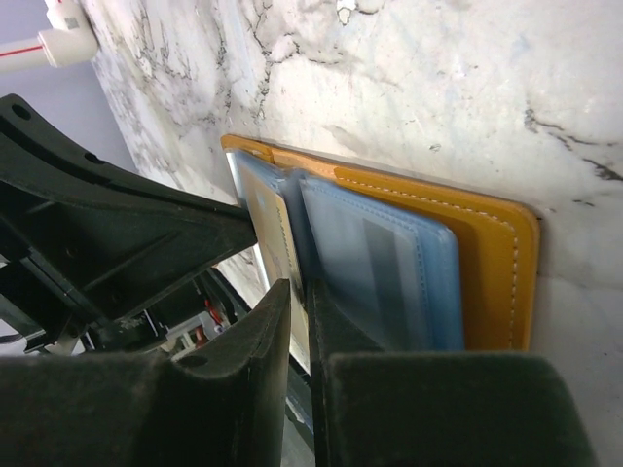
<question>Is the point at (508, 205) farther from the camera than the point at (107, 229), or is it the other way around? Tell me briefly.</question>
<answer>The point at (107, 229), by depth.</answer>
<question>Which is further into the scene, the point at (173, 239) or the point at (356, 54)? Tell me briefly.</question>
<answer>The point at (173, 239) is farther.</answer>
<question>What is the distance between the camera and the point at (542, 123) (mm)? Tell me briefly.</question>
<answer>I'd say 62 mm.</answer>
